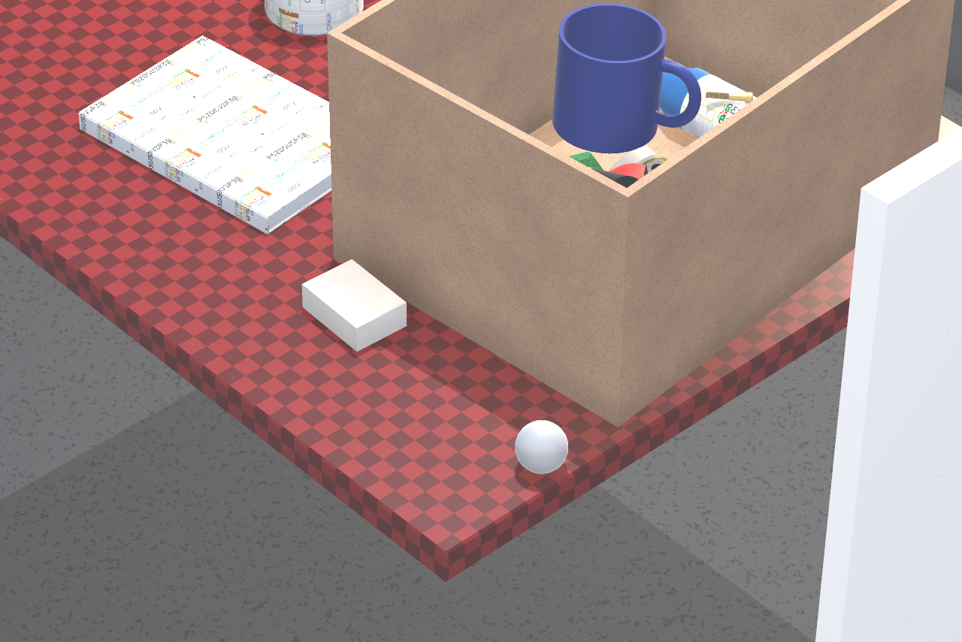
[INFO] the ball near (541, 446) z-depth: 8 ft.
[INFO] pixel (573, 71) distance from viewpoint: 8 ft.
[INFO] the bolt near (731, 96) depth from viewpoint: 9 ft.
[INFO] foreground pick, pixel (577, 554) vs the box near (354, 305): The box near (354, 305).
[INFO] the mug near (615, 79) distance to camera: 8 ft.
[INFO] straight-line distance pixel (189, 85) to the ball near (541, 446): 2 ft.
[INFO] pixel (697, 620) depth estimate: 11 ft.
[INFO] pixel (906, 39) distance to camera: 8 ft.
